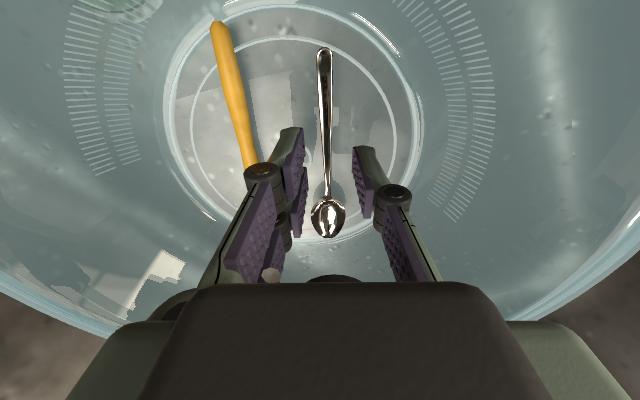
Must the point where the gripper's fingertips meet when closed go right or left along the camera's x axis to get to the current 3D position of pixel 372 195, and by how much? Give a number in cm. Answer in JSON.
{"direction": "right", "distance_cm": 1.9}

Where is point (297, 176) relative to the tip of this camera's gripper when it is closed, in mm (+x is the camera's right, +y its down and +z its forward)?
(-16, 3, -22)

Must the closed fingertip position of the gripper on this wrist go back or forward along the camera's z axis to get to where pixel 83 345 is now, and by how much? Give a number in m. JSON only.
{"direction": "forward", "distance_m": 0.028}

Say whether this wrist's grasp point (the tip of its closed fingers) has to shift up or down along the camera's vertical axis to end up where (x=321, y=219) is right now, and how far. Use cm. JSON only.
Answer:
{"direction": "down", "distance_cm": 3.2}

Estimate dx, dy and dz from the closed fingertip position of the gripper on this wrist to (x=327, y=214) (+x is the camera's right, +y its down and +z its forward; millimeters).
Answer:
(1, 27, 62)

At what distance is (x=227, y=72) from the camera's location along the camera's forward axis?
0.126m

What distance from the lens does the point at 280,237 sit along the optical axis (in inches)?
4.04

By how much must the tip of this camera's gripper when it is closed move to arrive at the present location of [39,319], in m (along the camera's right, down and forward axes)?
(-0.190, 0.094, 0.018)

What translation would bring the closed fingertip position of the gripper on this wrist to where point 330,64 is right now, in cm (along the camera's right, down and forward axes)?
(0.0, -6.1, -0.4)

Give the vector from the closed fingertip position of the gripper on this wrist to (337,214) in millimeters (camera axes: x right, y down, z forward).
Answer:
(9, 27, 60)

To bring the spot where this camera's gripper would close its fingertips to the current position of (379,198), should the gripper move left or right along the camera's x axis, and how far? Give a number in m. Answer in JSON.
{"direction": "right", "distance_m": 0.020}

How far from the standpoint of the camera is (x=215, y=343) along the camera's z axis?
19mm

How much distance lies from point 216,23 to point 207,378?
0.485ft

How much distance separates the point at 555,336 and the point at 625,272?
254mm

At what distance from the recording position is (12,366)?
13.5 centimetres

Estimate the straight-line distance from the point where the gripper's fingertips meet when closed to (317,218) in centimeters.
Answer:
6.9

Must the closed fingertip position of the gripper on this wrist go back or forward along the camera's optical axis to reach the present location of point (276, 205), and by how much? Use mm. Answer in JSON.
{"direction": "back", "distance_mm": 35}

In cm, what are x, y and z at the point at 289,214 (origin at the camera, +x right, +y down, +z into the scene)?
(-1.6, 0.8, 12.1)

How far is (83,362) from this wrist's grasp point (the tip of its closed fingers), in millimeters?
213

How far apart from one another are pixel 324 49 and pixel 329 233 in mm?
136
